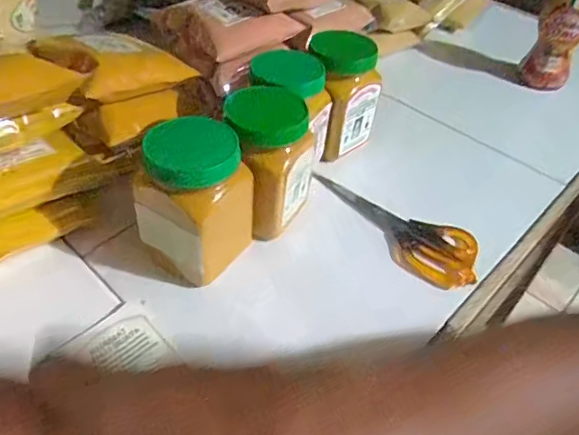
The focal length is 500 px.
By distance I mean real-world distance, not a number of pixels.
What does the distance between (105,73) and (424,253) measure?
29.7 centimetres

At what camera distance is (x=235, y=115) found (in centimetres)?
36.7

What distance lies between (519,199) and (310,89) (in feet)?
0.866

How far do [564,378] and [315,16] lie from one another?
417 millimetres

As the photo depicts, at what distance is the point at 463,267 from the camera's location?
0.404 metres

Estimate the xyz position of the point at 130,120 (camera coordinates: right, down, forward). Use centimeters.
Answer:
(-13.0, -8.0, 41.3)

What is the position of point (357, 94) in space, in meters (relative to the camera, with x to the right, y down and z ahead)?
(0.063, -0.115, 0.469)

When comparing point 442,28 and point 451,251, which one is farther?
point 442,28

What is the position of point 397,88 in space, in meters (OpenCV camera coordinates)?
(0.157, -0.189, 0.734)

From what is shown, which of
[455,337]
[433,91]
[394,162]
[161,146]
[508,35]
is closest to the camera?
[161,146]

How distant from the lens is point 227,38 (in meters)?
0.484

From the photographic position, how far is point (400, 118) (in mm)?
620

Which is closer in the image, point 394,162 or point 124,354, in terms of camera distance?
point 124,354

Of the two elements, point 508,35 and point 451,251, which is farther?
point 508,35

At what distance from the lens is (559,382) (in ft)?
1.031

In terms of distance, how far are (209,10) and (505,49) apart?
1.782ft

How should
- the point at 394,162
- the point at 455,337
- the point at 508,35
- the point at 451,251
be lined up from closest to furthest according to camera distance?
the point at 455,337 → the point at 451,251 → the point at 394,162 → the point at 508,35

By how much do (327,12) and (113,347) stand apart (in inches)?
16.23

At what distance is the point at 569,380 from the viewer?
0.309 metres

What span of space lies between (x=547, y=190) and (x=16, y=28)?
562 mm

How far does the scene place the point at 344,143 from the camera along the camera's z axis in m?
0.492

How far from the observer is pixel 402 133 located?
0.622 metres

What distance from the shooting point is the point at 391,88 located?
2.415ft
